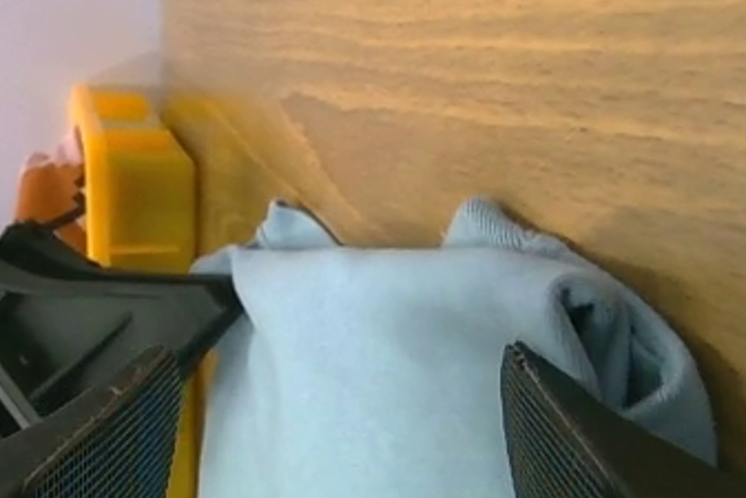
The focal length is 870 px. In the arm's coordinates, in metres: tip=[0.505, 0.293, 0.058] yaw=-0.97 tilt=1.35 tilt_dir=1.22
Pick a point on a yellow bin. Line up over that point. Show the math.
Yellow bin: pixel (140, 187)
Going straight down, the gripper lands at: (485, 356)
Offset right in the image ≈ -0.357 m
Offset up in the image ≈ 0.072 m
Image right, in the arm's axes = (cos(yaw), sin(yaw)) = (cos(-0.97), sin(-0.97)) = (0.565, -0.825)
Image up, in the arm's axes = (-sin(yaw), cos(yaw)) = (0.825, 0.565)
Move = offset right × image right + offset up × image up = -0.357 × (0.565, -0.825) + 0.072 × (0.825, 0.565) = (-0.142, 0.335) m
Target = tip + move = (0.505, 0.293) + (-0.142, 0.335) = (0.363, 0.628) m
Length of the move = √((-0.142)² + 0.335²) = 0.364 m
Lined up already (within 0.02 m)? 0.364 ≥ 0.02, so no
